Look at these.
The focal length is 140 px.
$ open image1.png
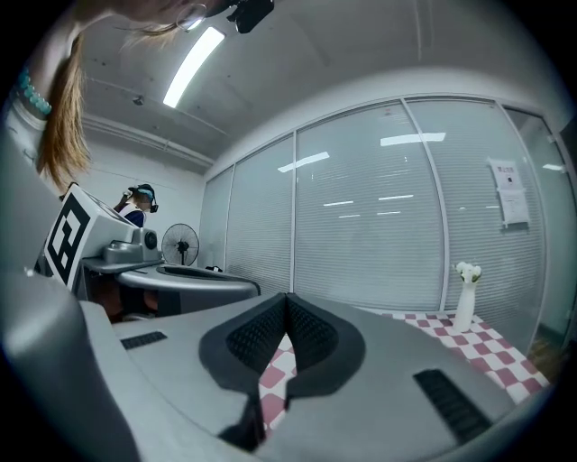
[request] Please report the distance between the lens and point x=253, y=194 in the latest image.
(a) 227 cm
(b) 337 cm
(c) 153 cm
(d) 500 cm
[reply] (c)
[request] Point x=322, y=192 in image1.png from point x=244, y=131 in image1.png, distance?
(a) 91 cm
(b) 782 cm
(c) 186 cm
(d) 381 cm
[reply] (c)
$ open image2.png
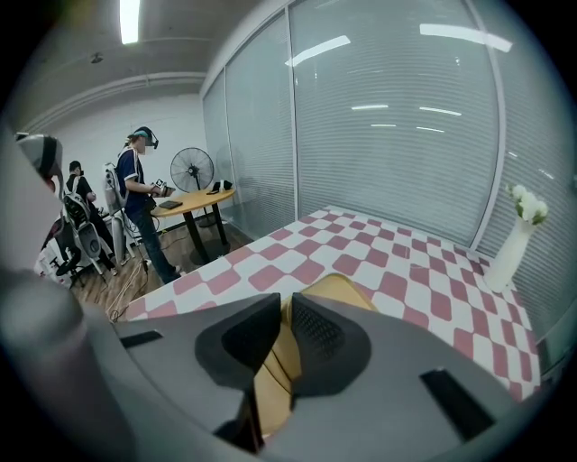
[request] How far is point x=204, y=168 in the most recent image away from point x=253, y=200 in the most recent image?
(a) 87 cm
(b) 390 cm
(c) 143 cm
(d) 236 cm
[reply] (c)
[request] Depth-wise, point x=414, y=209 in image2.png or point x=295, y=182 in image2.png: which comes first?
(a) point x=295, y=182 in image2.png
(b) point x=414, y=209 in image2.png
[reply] (b)
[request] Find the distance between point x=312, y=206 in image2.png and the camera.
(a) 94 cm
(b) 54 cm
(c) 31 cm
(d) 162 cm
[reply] (a)
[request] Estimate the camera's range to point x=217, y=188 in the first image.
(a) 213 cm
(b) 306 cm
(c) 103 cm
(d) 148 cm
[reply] (a)
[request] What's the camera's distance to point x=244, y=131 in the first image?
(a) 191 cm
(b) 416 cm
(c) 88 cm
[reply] (a)
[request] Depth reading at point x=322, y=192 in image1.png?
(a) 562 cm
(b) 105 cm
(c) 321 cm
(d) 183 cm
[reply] (b)
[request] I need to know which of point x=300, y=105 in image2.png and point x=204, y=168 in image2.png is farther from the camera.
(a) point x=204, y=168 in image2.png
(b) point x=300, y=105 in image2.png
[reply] (a)
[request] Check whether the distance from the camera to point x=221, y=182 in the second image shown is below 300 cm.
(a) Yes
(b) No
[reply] (a)
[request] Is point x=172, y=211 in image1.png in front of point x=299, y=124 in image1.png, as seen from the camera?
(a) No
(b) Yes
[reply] (a)
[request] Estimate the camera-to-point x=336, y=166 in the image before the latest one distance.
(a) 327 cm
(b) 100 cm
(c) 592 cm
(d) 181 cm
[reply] (b)
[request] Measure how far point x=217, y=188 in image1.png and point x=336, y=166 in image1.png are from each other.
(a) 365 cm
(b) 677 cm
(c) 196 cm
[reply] (c)
